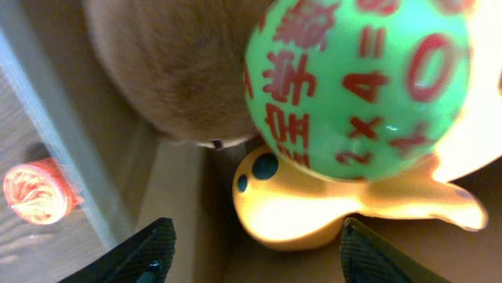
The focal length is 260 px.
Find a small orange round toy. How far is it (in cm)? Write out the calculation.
Pixel: (35, 192)
Endpoints: (19, 165), (58, 220)
Size in the image = √((58 − 19)² + (220 − 165)²) = 67 px
True size ≈ 5.2 cm
Depth = focal length × true size ÷ size in the image = 260 × 5.2 ÷ 67 = 20.2 cm
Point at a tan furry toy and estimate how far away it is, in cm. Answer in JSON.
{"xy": [173, 71], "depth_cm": 8.7}
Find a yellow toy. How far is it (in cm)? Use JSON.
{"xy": [329, 212], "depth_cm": 10.6}
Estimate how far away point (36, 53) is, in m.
0.085
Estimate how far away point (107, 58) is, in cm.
8.8
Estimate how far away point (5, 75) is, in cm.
20.4
